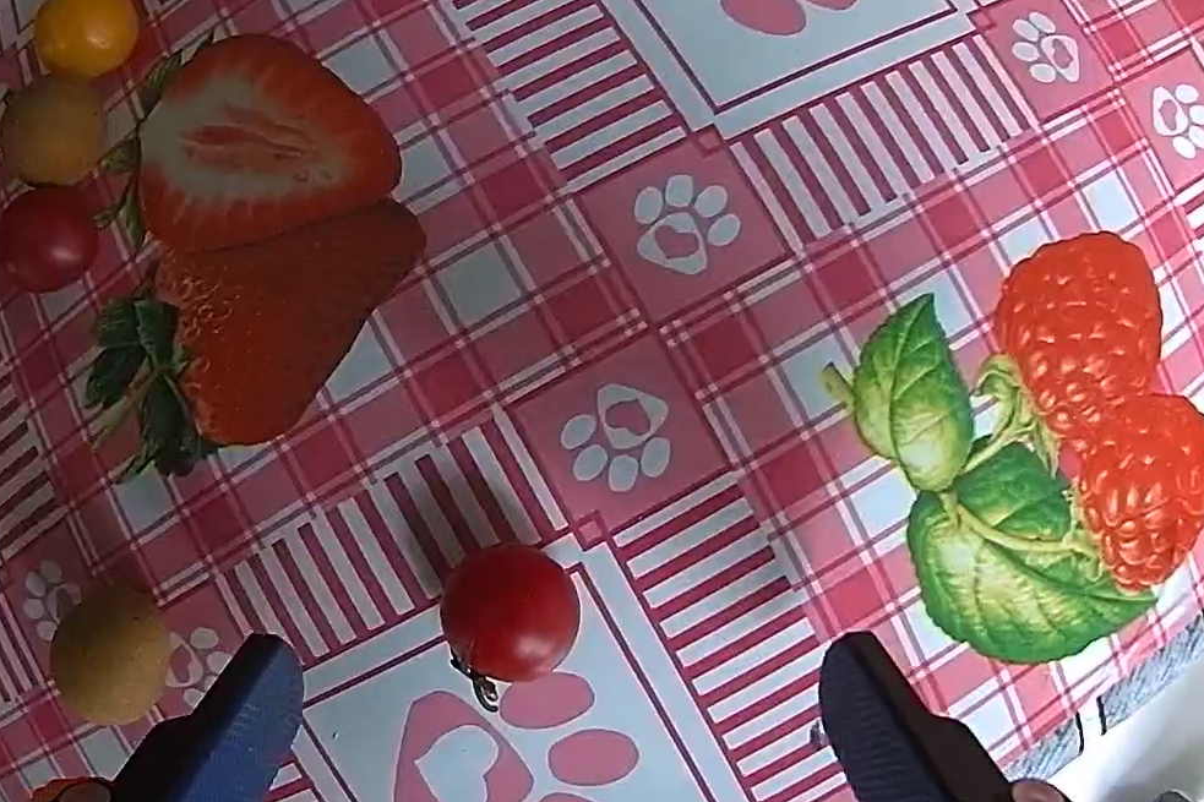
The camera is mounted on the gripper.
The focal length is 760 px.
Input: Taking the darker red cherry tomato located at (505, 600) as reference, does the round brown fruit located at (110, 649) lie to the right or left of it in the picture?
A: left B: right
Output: A
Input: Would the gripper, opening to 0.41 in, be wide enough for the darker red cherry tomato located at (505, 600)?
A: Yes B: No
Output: B
